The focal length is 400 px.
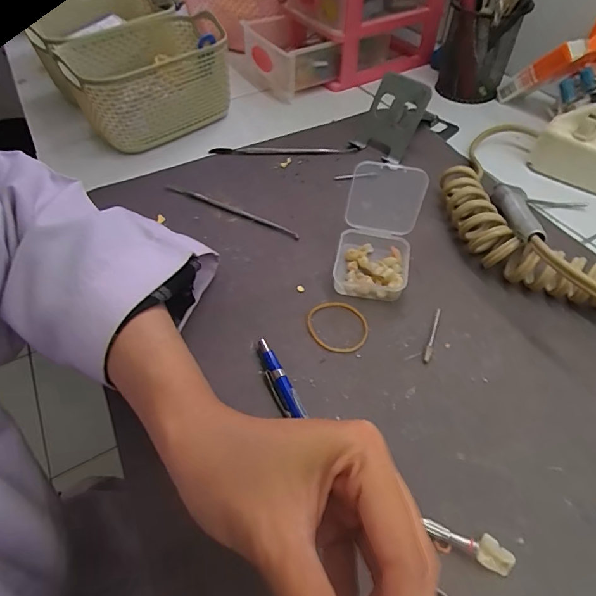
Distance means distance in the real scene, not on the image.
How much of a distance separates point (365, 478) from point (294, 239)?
23.7 centimetres

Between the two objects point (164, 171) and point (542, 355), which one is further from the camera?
point (164, 171)

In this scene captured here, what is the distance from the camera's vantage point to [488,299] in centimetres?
31.1

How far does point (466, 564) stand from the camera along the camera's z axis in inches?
8.09

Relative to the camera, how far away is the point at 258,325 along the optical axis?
29.7 cm

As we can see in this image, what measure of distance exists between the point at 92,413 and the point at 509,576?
1.177 meters

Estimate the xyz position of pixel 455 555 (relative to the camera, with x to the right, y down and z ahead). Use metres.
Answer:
(0.081, 0.132, 0.207)

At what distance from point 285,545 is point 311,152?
378 mm

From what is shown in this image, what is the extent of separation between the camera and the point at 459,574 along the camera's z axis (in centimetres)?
20.2

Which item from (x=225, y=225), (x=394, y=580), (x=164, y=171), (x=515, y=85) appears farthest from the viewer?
(x=515, y=85)

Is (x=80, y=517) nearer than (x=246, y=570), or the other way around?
(x=246, y=570)

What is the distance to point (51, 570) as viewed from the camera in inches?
11.08

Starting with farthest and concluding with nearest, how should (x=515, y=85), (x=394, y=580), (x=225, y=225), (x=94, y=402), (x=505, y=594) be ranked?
(x=94, y=402)
(x=515, y=85)
(x=225, y=225)
(x=505, y=594)
(x=394, y=580)

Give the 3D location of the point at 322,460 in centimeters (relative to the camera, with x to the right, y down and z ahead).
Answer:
(0.9, 6.3, 15.6)

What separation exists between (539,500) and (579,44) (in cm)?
42.2

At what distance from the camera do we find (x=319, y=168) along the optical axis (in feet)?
1.363

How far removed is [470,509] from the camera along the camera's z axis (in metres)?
0.222

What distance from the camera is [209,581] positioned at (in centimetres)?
20.3

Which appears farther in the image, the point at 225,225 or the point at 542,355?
the point at 225,225

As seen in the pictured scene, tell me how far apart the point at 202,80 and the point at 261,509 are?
433 mm

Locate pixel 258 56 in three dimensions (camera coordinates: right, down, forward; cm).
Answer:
(-5.1, -31.4, 52.5)

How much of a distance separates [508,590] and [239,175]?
1.274ft

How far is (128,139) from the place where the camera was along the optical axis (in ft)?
1.374
